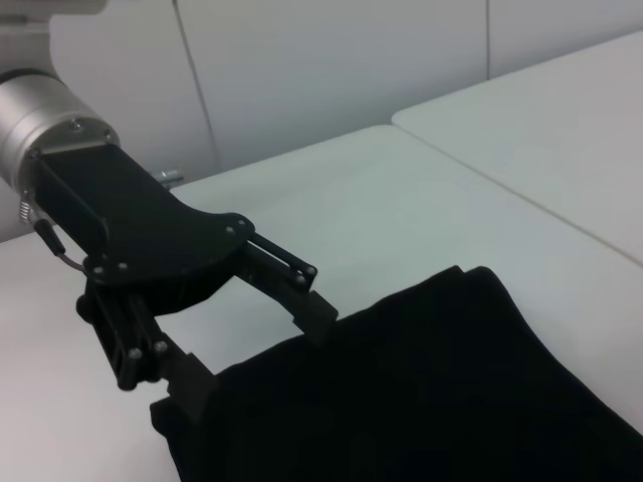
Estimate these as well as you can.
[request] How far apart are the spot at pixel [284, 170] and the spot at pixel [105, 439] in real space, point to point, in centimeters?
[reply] approximately 38.3 centimeters
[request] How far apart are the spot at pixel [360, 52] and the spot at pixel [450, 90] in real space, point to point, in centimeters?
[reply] approximately 15.4 centimeters
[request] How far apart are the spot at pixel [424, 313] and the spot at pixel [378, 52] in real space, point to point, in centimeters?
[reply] approximately 45.7 centimeters
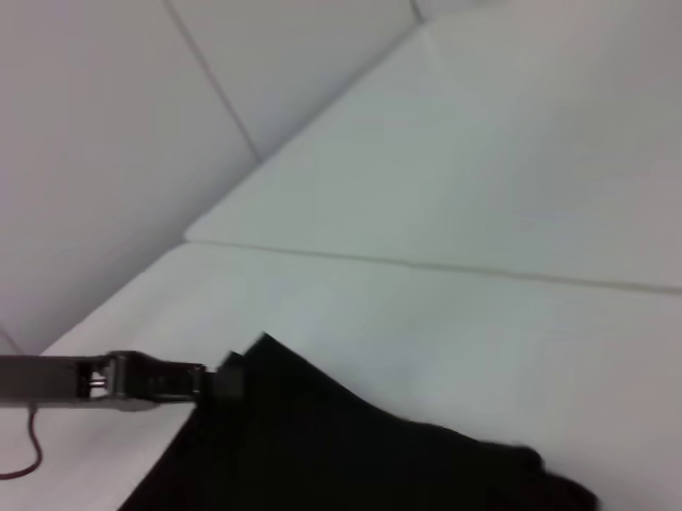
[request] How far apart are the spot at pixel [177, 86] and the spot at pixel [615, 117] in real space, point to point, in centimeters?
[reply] approximately 52.8 centimeters
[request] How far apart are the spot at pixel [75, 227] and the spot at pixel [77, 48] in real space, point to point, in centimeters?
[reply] approximately 20.4 centimeters
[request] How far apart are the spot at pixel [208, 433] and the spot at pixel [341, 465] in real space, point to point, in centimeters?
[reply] approximately 11.5 centimeters
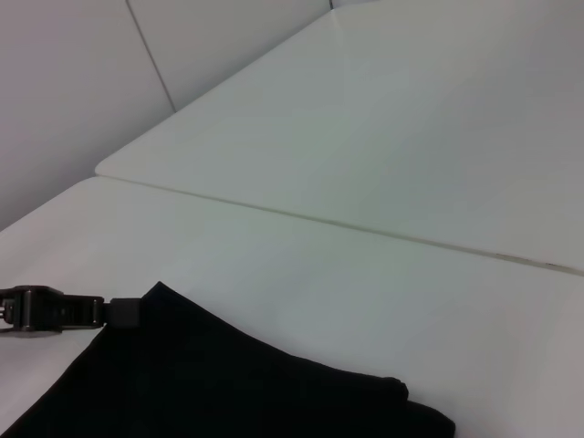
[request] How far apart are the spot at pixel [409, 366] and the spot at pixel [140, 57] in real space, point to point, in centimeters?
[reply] approximately 64.4 centimeters
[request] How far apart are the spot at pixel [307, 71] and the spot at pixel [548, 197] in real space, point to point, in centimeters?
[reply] approximately 47.7 centimeters
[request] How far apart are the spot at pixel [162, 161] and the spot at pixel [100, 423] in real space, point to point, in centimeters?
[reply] approximately 40.1 centimeters
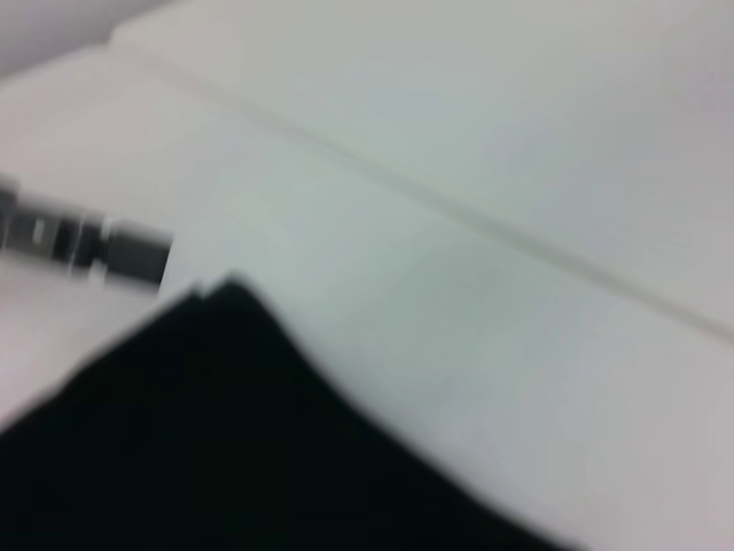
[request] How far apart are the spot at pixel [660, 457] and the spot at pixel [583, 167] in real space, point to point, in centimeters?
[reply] approximately 20.1 centimeters
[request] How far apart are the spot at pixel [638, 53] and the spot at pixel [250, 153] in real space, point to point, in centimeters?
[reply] approximately 29.6 centimeters
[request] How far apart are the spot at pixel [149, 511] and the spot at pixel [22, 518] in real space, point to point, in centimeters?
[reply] approximately 5.0 centimeters
